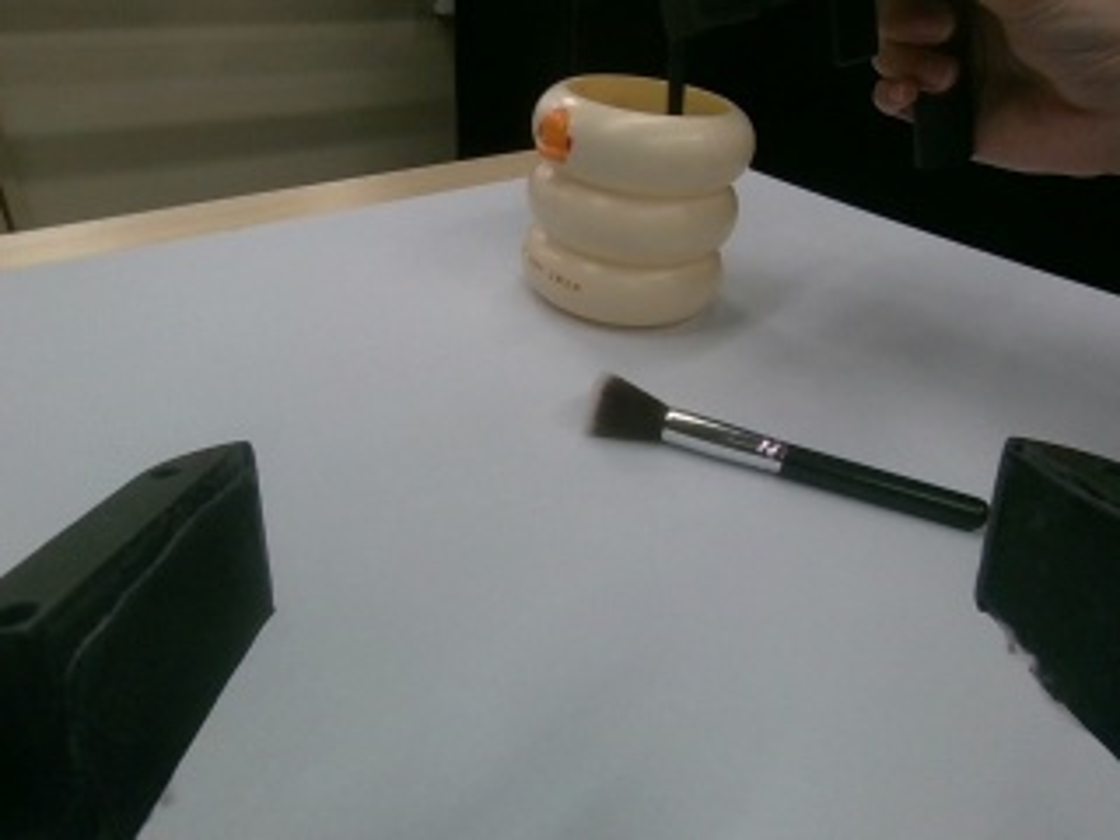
[request] How wide does the hand have to open to take the cup?
[reply] 95 mm
[request] Tell me the distance from the viewpoint to the cup.
[reply] 319 mm
[request] Please report the distance between the lens and the black makeup brush.
[reply] 287 mm
